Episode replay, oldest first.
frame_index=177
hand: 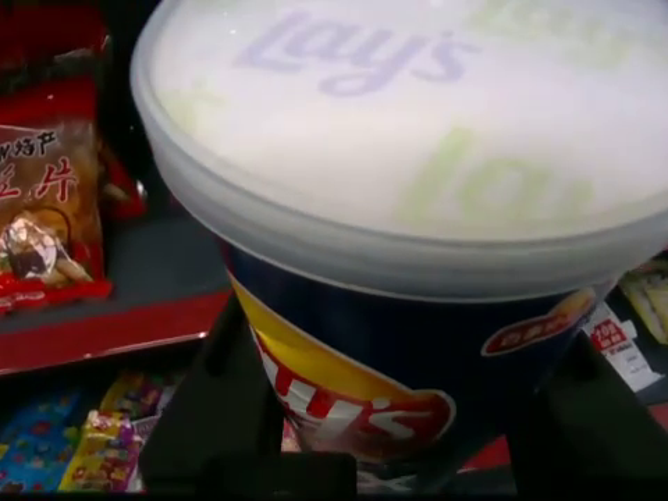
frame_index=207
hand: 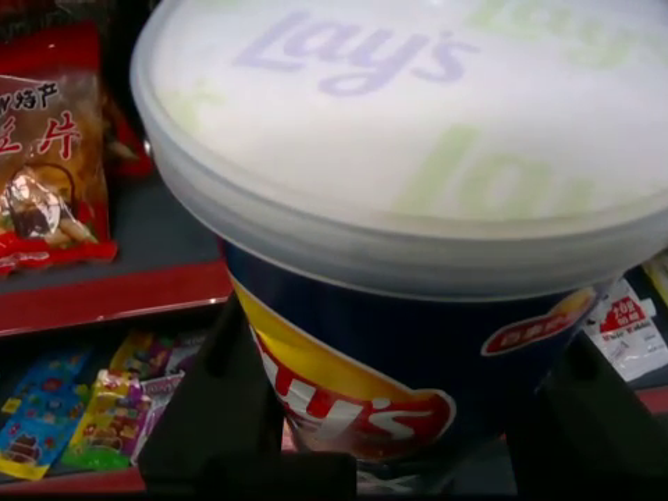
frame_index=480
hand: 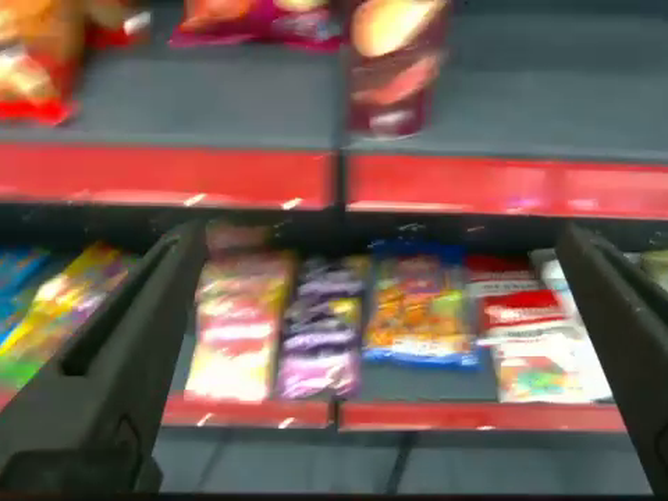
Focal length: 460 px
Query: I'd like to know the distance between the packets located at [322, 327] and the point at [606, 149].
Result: 465 mm.
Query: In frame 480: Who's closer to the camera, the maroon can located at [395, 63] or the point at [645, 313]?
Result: The point at [645, 313].
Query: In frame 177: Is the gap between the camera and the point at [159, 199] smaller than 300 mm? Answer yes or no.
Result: No.
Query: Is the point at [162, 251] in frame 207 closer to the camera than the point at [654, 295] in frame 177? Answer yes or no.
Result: Yes.
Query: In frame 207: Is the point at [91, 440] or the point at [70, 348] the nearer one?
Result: The point at [91, 440].
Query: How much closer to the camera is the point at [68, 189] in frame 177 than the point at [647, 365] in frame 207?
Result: 200 mm.
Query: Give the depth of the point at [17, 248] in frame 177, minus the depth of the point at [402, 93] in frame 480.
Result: 150 mm.
